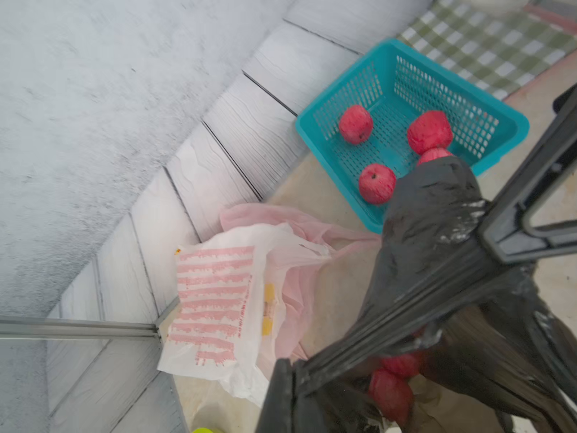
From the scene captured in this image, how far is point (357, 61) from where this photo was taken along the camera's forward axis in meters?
0.520

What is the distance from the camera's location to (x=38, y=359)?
0.461 meters

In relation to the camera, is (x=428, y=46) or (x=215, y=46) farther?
(x=428, y=46)

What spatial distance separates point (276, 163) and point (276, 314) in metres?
0.349

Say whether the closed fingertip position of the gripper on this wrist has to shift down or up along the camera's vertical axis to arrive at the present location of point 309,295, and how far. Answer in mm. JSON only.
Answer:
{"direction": "down", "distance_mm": 99}

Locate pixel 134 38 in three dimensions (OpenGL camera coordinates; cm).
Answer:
(-24.1, 25.9, -38.2)

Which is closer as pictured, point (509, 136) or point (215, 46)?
point (509, 136)

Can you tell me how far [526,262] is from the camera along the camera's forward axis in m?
0.092

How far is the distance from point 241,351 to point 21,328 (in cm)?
45.0

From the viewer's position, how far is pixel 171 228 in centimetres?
55.3

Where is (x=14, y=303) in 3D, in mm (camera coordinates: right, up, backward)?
(-505, -150, -425)

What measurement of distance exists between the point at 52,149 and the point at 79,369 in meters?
0.439

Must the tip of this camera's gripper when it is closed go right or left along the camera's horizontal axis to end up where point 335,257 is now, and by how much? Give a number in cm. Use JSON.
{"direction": "right", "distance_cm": 9.9}

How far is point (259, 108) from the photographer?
0.549 meters

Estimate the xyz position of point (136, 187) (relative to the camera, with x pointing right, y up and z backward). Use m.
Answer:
(-0.309, 0.054, -0.485)

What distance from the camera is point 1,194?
349mm

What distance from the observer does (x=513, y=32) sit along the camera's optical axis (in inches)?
19.94

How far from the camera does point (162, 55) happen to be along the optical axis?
41.4 centimetres

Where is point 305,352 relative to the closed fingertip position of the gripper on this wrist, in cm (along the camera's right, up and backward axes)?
(3.7, -19.6, -37.3)

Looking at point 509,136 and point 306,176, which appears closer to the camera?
point 509,136

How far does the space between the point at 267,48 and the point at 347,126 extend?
221 mm

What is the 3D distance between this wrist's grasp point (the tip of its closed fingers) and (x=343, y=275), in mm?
416

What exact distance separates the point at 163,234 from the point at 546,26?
0.860 meters

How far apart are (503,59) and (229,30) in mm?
530

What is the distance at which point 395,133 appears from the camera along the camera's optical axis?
0.542 metres

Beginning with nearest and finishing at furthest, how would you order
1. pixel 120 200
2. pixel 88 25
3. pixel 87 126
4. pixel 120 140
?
pixel 88 25, pixel 87 126, pixel 120 140, pixel 120 200

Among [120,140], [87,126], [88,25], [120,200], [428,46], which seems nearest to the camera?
[88,25]
